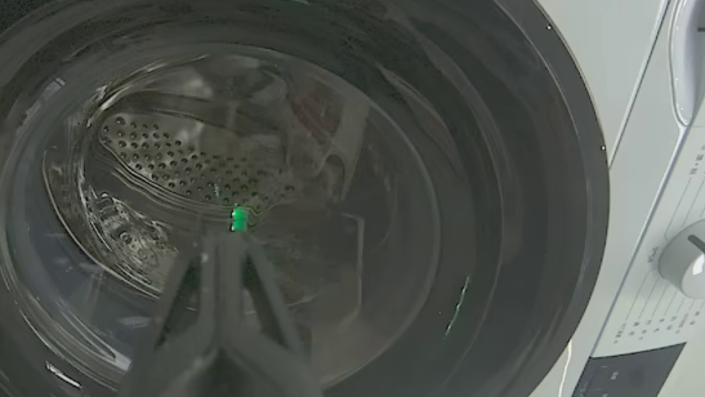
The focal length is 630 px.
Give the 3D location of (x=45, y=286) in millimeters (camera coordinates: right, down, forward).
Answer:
(-235, 68, 454)

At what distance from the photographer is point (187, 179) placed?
18.76 inches

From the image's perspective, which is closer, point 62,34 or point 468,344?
point 62,34

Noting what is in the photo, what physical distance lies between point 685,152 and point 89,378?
468 millimetres

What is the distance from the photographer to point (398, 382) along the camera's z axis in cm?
49.5

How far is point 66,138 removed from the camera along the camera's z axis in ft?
1.339

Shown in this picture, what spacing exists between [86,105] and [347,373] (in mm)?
287

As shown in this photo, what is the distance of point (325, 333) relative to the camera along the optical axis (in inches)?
20.38

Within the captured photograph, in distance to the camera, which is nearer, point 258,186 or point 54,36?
point 54,36

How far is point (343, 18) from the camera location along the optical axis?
348mm

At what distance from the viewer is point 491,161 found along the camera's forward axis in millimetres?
408

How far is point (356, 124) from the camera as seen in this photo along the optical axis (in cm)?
42.1

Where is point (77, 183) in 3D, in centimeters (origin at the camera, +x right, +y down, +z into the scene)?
(-20.2, -1.1, 44.3)

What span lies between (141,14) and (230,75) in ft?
0.303

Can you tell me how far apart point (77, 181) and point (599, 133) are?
1.140 feet

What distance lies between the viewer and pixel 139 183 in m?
0.469

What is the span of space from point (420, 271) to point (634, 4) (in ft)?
0.695

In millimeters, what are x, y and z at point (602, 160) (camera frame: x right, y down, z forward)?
(148, -23, 413)

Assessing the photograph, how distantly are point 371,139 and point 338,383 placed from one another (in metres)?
0.207

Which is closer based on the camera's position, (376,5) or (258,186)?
(376,5)

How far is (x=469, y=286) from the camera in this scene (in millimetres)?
457
